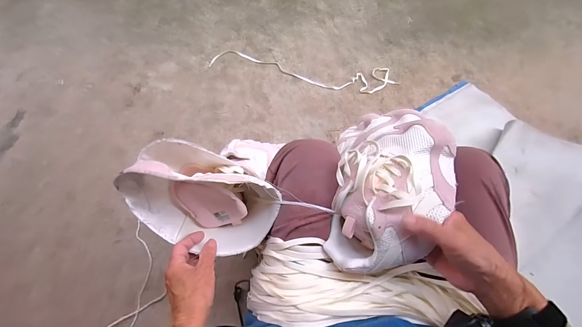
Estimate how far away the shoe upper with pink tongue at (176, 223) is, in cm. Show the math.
Endpoints: (118, 191), (278, 191)
Actual span ≈ 24.0 cm
Span in pixels = 278 - 118 = 160 px
Focal length ≈ 270 px
Distance = focal length × actual span / span in pixels = 270 × 24.0 / 160 = 40.5 cm
